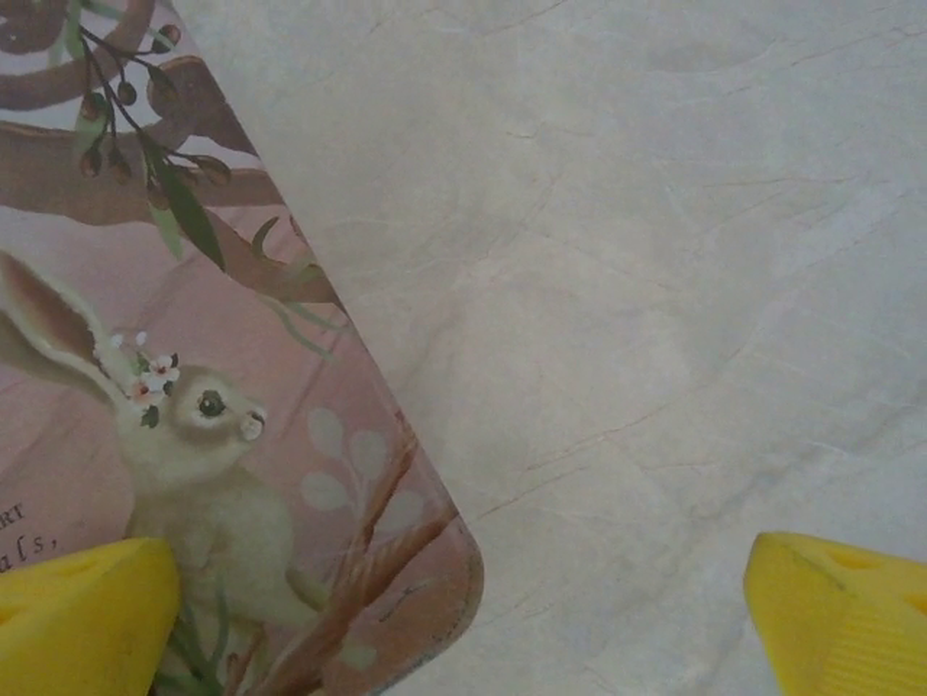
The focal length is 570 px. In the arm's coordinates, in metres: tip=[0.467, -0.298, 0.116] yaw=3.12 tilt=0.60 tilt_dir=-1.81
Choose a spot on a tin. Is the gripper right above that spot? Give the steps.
Tin: pixel (217, 435)
Spot straight below the gripper: (455, 556)
Offset right in the image ≈ -0.040 m
Offset up in the image ≈ 0.021 m
Image right, in the arm's axes = (cos(yaw), sin(yaw)) = (cos(3.12), sin(3.12)) = (-1.000, 0.022)
Image up, in the arm's axes = (-sin(yaw), cos(yaw)) = (-0.022, -1.000)
Move = offset right * image right + offset up * image up = -0.040 * (-1.000, 0.022) + 0.021 * (-0.022, -1.000) = (0.040, -0.022) m
New position = tip + move = (0.467, -0.298) + (0.040, -0.022) = (0.507, -0.320) m
Distance to move = sqrt(0.040^2 + (-0.022)^2) = 0.046 m
Lined up (within 0.02 m)? 0.046 >= 0.02, so no
